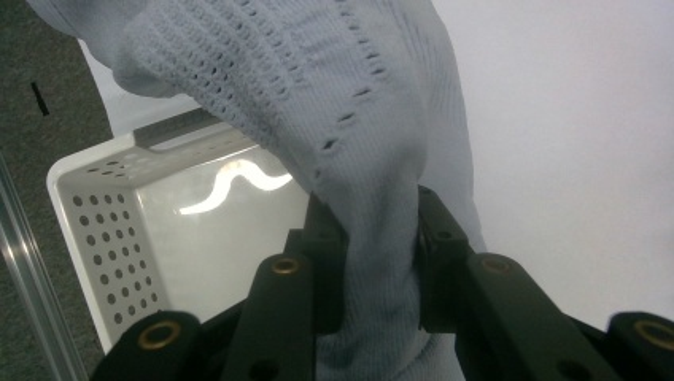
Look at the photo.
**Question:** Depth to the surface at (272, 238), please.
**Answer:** Roughly 320 millimetres.

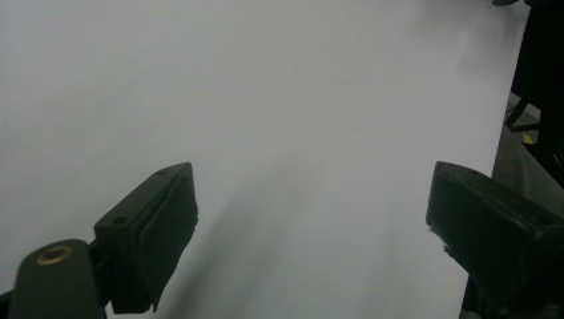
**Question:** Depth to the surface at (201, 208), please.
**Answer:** Roughly 140 millimetres.

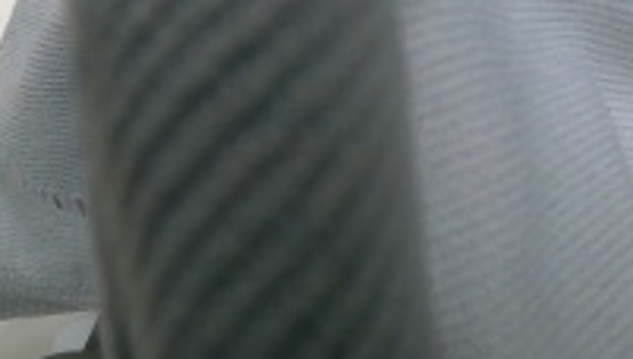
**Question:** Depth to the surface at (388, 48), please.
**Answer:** Roughly 47 millimetres.

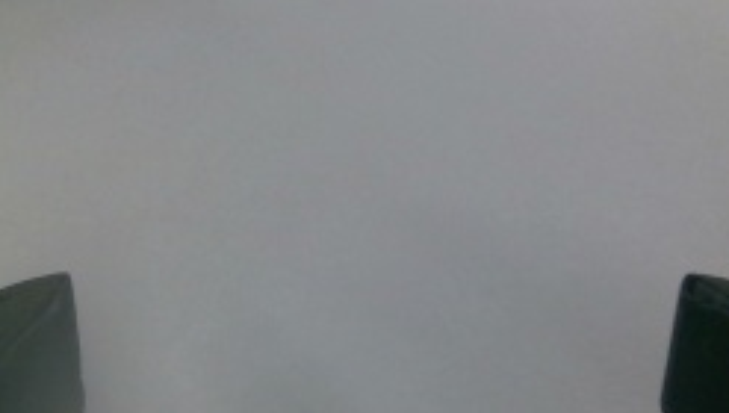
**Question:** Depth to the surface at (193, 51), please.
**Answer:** Roughly 264 millimetres.

